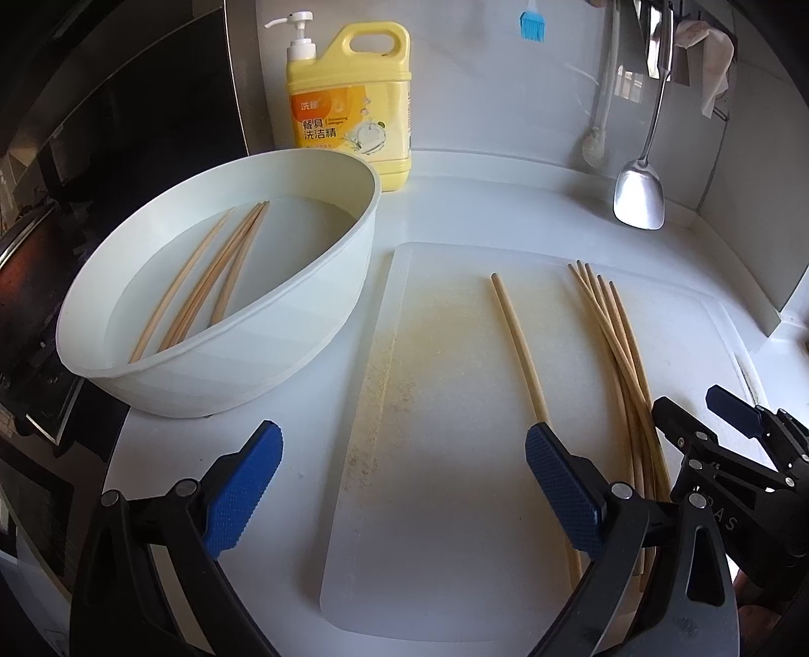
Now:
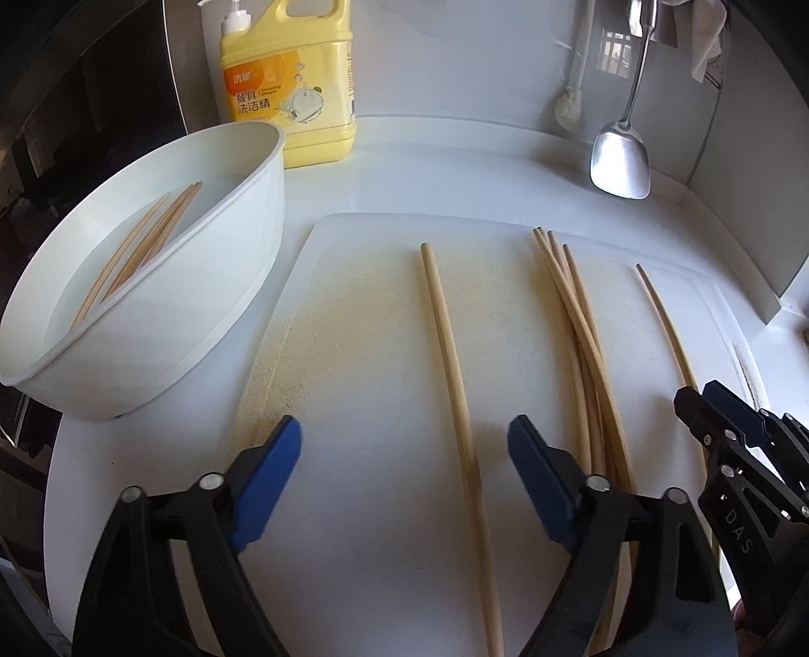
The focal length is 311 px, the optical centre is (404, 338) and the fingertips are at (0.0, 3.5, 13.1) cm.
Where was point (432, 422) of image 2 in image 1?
[516, 415]
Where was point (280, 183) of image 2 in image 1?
[374, 219]
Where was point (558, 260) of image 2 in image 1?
[594, 287]
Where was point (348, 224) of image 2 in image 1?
[425, 252]
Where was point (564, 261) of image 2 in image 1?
[598, 288]
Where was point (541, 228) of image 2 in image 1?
[580, 261]
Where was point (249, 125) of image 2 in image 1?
[325, 155]
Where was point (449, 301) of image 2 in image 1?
[520, 320]
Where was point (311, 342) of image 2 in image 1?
[416, 349]
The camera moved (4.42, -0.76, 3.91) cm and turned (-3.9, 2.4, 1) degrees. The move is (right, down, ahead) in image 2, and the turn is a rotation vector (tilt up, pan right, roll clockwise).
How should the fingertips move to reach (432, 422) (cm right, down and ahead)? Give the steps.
Same point in image 1: (516, 415)
Lens distortion: too large to triangulate
Depth: about 12.3 cm
Right of the camera = (x - centre x) * depth / focal length = (432 - 404) * 12.3 / 311 = 1.1 cm
Down from the camera = (y - centre y) * depth / focal length = (422 - 338) * 12.3 / 311 = 3.3 cm
Offset = (right, down, depth) - fingertips = (1.1, 3.3, 12.3) - (0.0, 3.5, 13.1) = (1.1, -0.2, -0.8) cm
If I closed now, would that point be between the fingertips? yes
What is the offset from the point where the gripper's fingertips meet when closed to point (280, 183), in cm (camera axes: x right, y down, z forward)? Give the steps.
Same point in image 1: (374, 219)
Lens distortion: too large to triangulate
Depth: about 16.4 cm
Right of the camera: about -7.7 cm
Down from the camera: about -9.6 cm
Offset = (right, down, depth) - fingertips = (-7.7, -9.6, 16.4) - (0.0, 3.5, 13.1) = (-7.7, -13.1, 3.3) cm
If I closed now, would that point be between the fingertips? no
